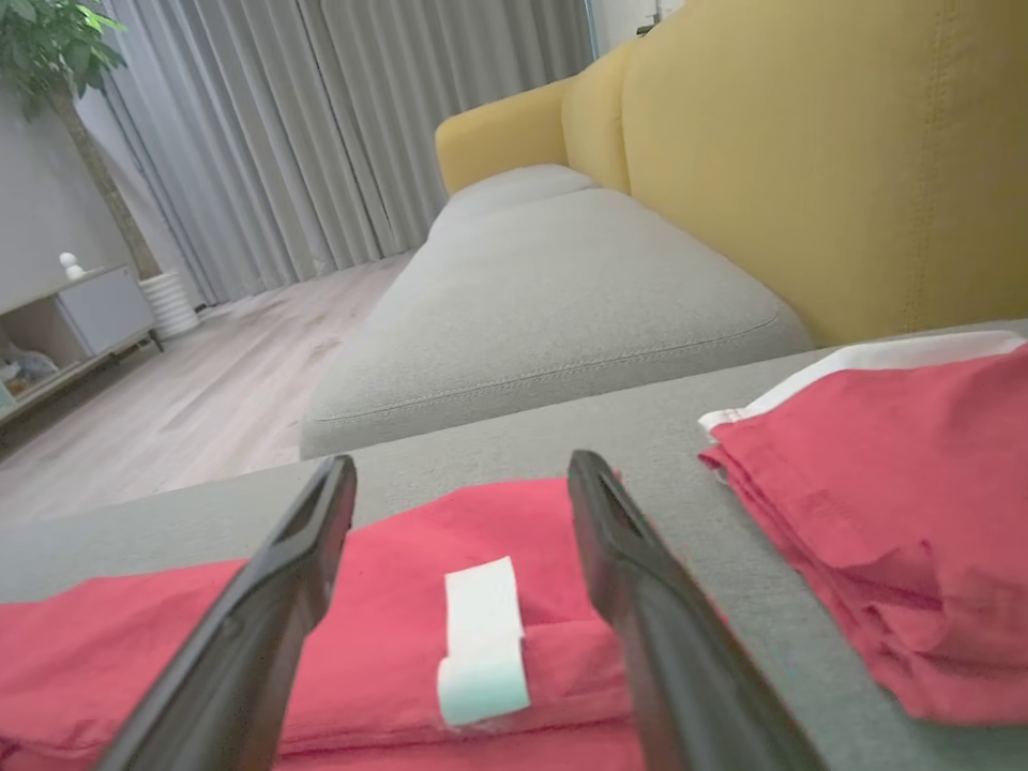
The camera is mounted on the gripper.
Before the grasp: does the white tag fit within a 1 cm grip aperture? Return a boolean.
False
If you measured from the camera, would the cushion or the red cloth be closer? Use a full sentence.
Measured from the camera, the closer of the cushion and the red cloth is the red cloth.
